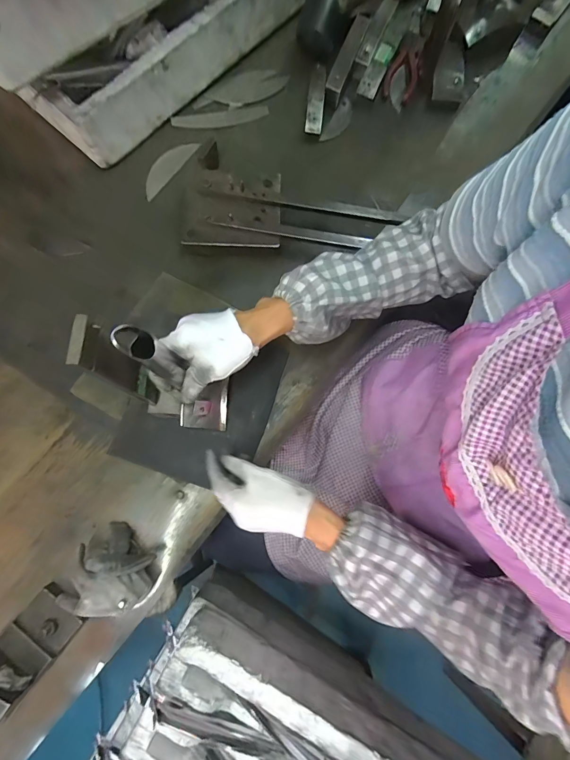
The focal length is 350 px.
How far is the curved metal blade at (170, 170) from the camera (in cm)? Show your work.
Endpoints: (199, 143), (147, 201)
Real span ≈ 11.9 cm
Span in pixels = sqrt((199 - 147)^2 + (201 - 143)^2) = 78 px
Depth = focal length * real span / span in pixels = 350 * 11.9 / 78 = 53.4 cm
